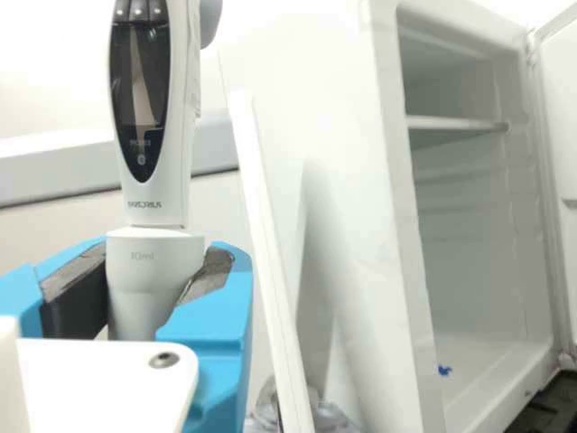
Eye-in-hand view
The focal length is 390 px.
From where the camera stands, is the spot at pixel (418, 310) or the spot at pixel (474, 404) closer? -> the spot at pixel (418, 310)
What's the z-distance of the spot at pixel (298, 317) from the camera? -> 0.405 metres
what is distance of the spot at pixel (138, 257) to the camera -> 0.108 metres
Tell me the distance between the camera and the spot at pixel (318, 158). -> 0.351 metres
